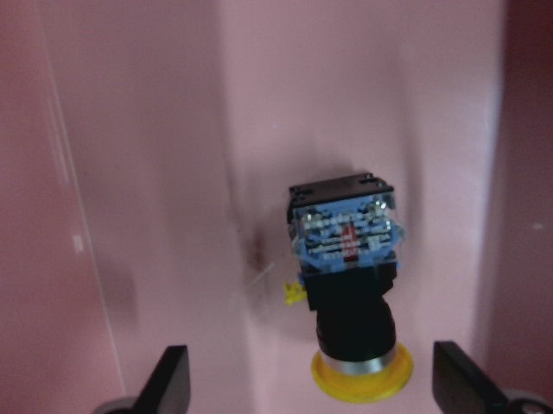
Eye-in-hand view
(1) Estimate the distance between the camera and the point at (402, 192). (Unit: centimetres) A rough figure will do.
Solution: 16 cm
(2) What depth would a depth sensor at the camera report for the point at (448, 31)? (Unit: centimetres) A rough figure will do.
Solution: 14 cm
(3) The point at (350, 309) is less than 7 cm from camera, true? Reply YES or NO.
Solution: NO
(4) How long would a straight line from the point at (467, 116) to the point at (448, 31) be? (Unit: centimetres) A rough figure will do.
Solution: 3 cm
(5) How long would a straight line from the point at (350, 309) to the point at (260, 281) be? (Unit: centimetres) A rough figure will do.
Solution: 4 cm
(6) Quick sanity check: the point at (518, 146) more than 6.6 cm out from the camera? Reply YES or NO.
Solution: YES
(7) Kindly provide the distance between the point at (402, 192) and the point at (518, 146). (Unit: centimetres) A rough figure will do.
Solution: 5 cm
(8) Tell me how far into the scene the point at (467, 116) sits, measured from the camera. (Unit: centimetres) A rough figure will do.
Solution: 15 cm
